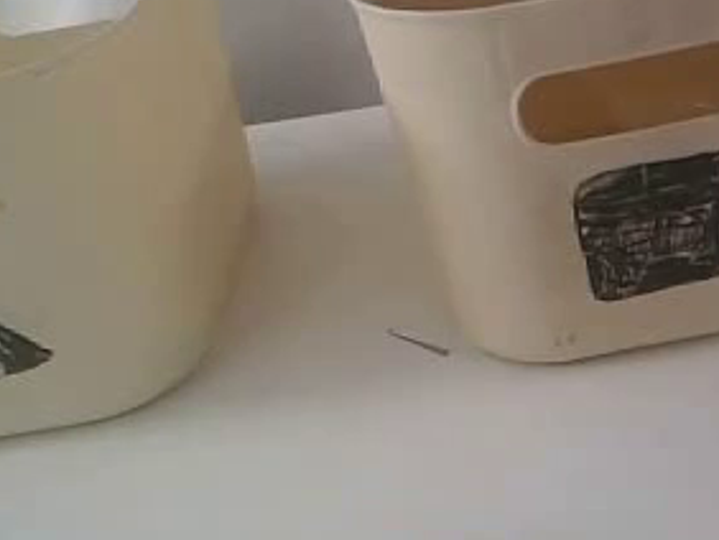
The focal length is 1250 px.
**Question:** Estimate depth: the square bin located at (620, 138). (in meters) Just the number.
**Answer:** 0.415

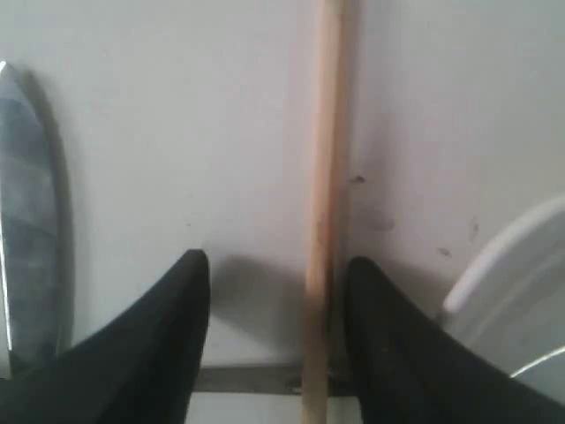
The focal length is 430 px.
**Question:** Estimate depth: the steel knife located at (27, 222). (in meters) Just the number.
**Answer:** 0.124

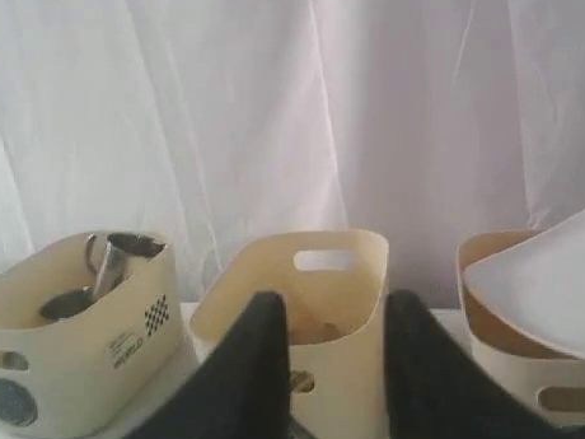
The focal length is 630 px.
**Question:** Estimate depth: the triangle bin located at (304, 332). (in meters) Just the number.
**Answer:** 0.807

